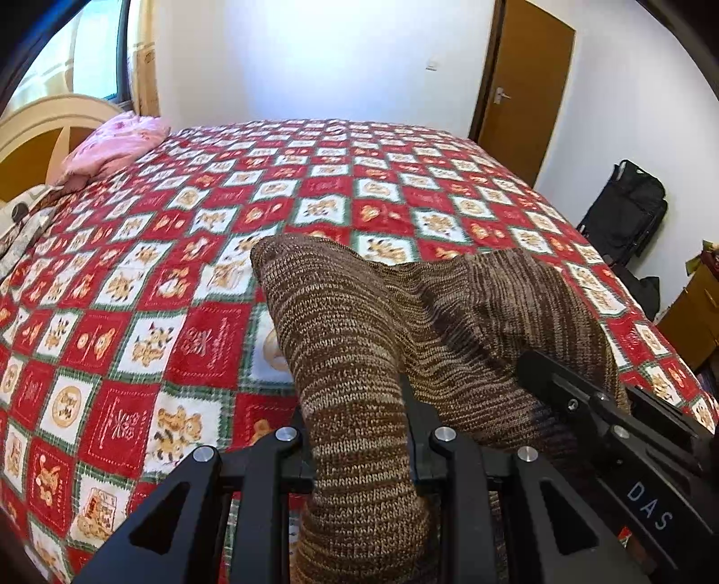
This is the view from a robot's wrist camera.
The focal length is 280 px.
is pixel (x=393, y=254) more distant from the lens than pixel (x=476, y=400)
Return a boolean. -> true
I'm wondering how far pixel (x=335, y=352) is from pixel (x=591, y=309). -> 42.6 centimetres
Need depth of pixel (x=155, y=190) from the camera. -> 46.3 centimetres
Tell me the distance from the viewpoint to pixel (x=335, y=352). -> 8.2 centimetres
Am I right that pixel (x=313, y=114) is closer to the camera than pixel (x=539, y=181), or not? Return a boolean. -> true
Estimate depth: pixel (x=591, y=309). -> 31.5 centimetres
